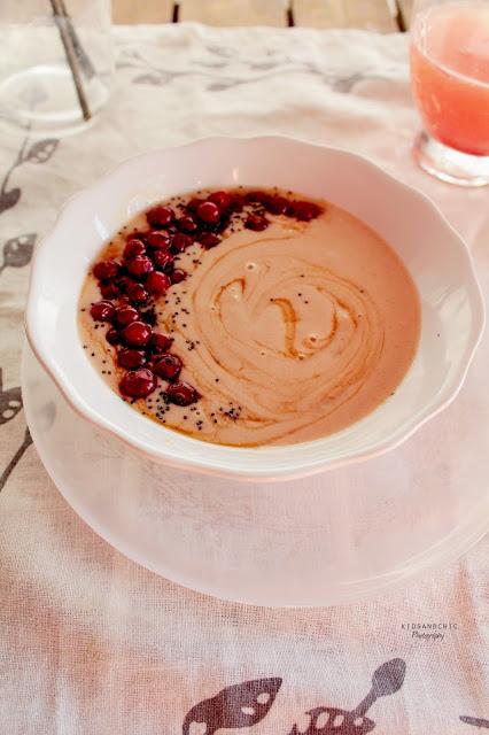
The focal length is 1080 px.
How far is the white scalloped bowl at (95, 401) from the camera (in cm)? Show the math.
Edge pixels: (25, 309), (483, 306)
Physical size ≈ 17.9 cm
Size in pixels = √((483 - 25)² + (309 - 306)²) = 458 px
Distance = focal length · physical size / size in pixels = 1080 · 17.9 / 458 = 42.2 cm
